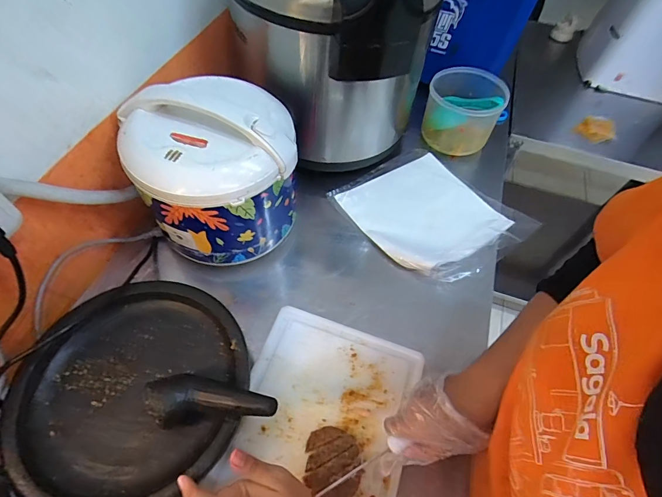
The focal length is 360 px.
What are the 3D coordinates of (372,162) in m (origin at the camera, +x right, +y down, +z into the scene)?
(0.086, -0.180, 0.756)

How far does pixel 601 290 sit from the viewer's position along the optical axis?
27.2 cm

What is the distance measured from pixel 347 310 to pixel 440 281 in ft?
0.579

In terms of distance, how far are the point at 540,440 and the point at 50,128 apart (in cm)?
63.9

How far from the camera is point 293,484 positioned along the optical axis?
1.235ft

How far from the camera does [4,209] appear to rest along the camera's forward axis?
0.392 m

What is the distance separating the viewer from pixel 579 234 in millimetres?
1623

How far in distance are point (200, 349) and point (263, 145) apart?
307 millimetres

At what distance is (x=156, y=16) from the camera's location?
0.581 meters

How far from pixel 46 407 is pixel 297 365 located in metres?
0.329

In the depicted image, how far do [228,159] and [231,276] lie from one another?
0.249 metres

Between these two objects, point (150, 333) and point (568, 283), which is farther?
point (150, 333)

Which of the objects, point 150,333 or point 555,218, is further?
point 555,218

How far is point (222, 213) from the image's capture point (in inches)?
19.93

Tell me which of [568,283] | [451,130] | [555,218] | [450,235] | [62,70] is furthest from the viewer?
[555,218]

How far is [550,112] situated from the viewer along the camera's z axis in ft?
3.301

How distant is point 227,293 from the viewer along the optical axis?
25.07 inches

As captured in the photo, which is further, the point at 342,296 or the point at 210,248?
the point at 342,296

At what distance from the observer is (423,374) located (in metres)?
0.555

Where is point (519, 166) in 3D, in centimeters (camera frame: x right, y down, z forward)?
(86.8, -37.5, 165.8)

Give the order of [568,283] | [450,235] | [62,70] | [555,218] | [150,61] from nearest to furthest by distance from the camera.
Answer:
[568,283] → [62,70] → [150,61] → [450,235] → [555,218]

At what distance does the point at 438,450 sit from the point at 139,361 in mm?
413

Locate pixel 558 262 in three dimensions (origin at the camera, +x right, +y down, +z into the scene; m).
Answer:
(1.062, 0.064, 1.689)
